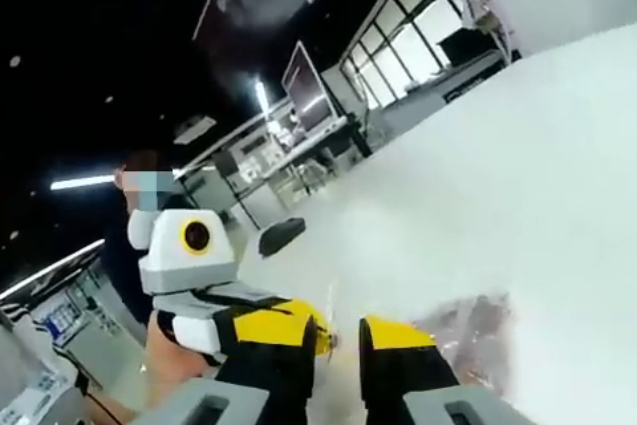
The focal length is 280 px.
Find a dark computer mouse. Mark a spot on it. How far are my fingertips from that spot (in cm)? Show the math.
Where the fingertips would meet: pixel (352, 302), depth ≈ 12.8 cm
Dark computer mouse: pixel (284, 231), depth ≈ 49.7 cm
Ahead = object depth - fingertip depth = 49.7 - 12.8 = 36.9 cm
Right of the fingertips ≈ -9.1 cm
Down from the fingertips ≈ 2.4 cm
Distance = sqrt(ahead^2 + right^2 + down^2) = sqrt(36.9^2 + (-9.1)^2 + 2.4^2) = 38.1 cm
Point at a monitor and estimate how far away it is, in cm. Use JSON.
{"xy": [303, 83], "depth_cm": 80.9}
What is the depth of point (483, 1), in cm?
196.7
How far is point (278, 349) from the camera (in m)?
0.080
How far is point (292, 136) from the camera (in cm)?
514.5
